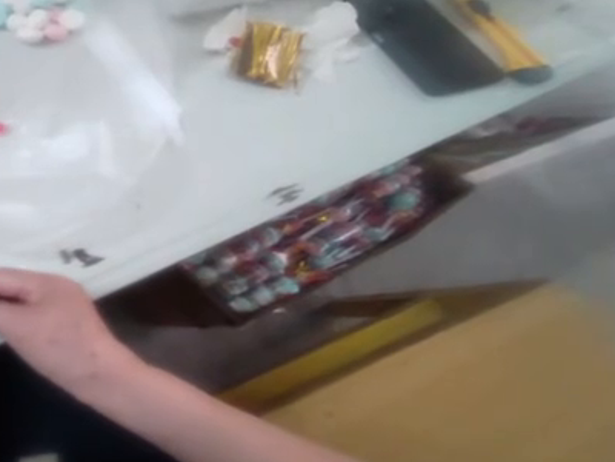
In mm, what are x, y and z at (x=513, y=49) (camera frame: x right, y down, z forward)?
(182, -236, 623)

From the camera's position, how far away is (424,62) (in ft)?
1.927

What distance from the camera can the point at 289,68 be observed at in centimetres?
51.1

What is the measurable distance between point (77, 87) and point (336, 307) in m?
0.820

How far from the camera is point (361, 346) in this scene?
0.728 metres

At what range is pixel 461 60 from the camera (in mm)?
599

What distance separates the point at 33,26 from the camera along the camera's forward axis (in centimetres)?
40.6

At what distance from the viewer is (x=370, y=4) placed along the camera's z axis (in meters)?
0.574

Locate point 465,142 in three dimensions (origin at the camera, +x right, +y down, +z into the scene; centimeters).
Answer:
(19.6, -16.7, 87.7)

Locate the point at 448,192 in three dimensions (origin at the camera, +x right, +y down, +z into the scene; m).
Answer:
(0.173, -0.077, 0.878)

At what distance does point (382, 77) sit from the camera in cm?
56.9

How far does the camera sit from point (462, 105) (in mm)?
592

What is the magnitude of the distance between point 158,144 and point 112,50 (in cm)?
15.2

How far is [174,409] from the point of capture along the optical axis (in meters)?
0.294
